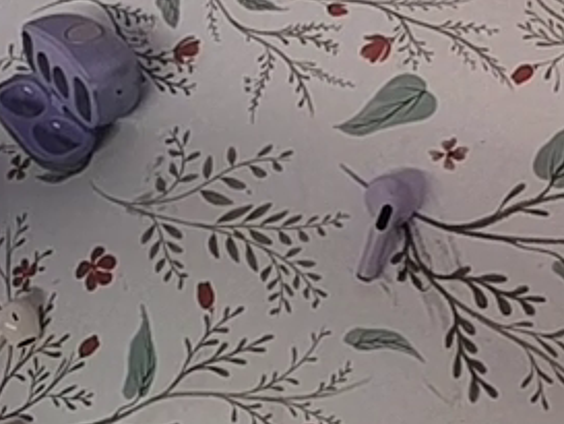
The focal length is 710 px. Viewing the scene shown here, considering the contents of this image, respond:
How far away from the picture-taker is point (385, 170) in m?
0.23

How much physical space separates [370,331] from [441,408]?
0.104 ft

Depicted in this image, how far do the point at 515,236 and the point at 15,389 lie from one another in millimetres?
188

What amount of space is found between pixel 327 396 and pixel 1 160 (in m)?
0.18

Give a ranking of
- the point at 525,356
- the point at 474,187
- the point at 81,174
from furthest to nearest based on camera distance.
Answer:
the point at 81,174 > the point at 474,187 > the point at 525,356

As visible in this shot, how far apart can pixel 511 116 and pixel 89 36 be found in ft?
0.52

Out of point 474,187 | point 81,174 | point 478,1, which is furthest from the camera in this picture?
point 81,174

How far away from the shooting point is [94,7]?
0.31 metres

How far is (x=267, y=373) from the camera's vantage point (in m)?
0.22

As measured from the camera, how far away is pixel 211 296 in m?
0.23

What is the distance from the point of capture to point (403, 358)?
205 millimetres

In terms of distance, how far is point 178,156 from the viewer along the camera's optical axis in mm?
259

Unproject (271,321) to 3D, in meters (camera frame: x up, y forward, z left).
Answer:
(-0.035, 0.223, 0.003)

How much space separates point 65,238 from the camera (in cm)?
26.5

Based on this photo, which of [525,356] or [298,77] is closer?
[525,356]

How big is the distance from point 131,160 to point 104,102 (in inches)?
1.05

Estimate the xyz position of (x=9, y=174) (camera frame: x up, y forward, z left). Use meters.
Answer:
(0.018, 0.289, 0.117)

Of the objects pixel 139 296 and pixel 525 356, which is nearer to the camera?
pixel 525 356

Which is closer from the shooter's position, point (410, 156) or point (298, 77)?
point (410, 156)

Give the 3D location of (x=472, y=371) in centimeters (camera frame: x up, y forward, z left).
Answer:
(-4.5, 19.6, -5.6)

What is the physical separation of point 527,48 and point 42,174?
0.19 metres

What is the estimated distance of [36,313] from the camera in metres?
0.26

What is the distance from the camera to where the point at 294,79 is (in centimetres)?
25.3
